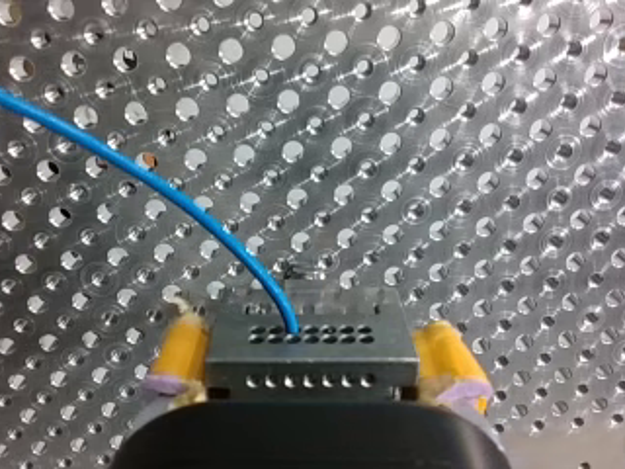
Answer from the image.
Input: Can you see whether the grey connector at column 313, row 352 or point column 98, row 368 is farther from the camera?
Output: Point column 98, row 368 is deeper.
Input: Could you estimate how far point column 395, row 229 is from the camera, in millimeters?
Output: Its depth is about 255 millimeters.
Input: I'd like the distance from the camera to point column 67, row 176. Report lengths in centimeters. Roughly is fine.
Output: 24 centimeters.
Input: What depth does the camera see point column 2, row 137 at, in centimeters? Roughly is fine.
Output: Somewhere near 24 centimeters.
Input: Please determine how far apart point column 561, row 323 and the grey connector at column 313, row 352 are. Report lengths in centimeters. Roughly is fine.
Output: Around 20 centimeters, point to point.
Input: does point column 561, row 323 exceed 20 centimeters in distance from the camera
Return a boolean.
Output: true
